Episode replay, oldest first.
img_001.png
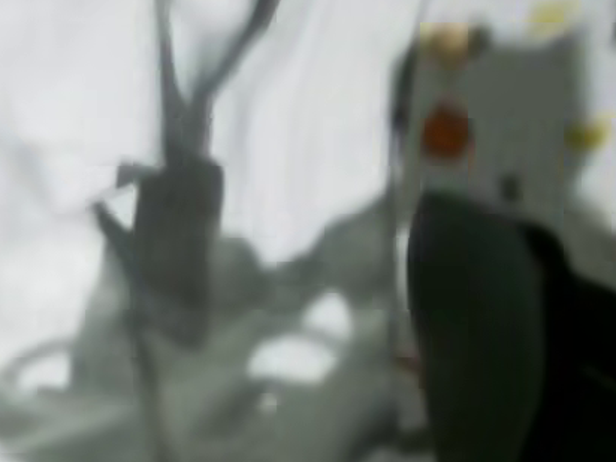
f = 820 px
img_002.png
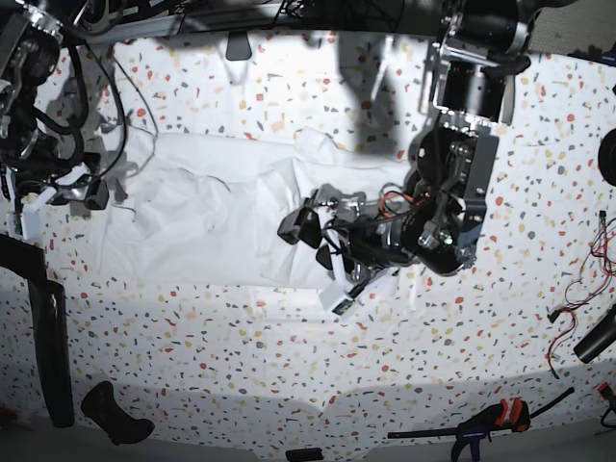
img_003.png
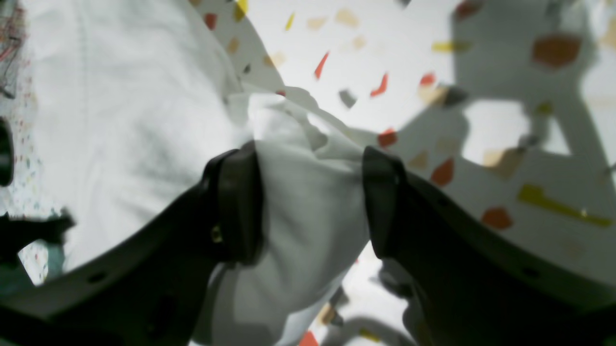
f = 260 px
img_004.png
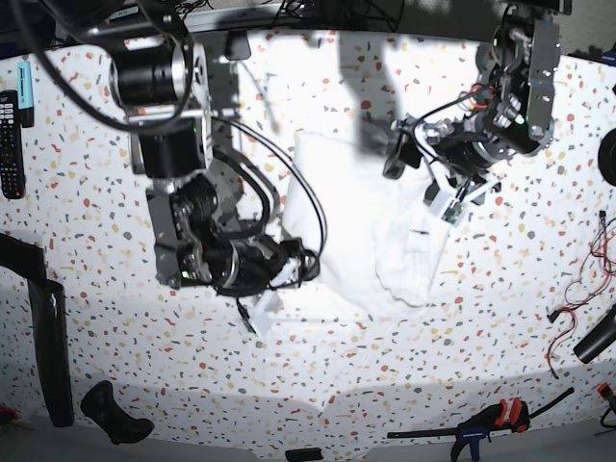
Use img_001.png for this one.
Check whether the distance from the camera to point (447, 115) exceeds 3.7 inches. yes
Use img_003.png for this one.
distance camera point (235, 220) 3 inches
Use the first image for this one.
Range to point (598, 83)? 8 inches
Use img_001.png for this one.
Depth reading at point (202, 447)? 8 inches
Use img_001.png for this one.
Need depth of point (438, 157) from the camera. 8 inches
